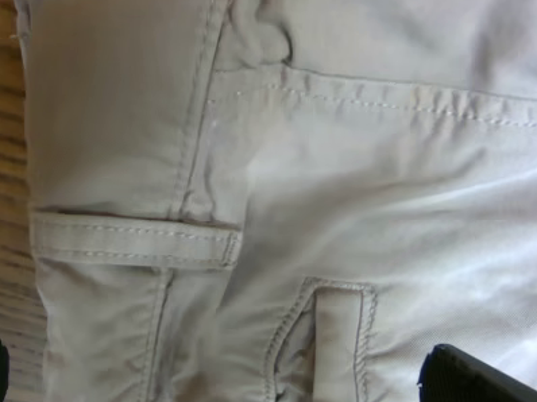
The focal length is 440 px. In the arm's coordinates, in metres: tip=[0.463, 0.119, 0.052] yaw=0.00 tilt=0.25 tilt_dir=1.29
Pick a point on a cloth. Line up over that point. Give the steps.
Cloth: at (337, 135)
Spot straight below the gripper: (204, 267)
Gap right in the picture ≈ 0.042 m
Gap up in the picture ≈ 0.045 m
Picture right, in the arm's axes = (cos(yaw), sin(yaw)) = (cos(0.00), sin(0.00)) = (1.000, 0.000)
Picture up, in the arm's axes = (-sin(yaw), cos(yaw)) = (0.000, 1.000)
Move = gap right × picture right + gap up × picture up = 0.042 × (1.000, 0.000) + 0.045 × (0.000, 1.000) = (0.042, 0.045) m
New position = tip + move = (0.463, 0.119) + (0.042, 0.045) = (0.505, 0.164) m
Distance to move = √(0.042² + 0.045²) = 0.062 m
Lined up already (within 0.02 m)? 0.062 ≥ 0.02, so no
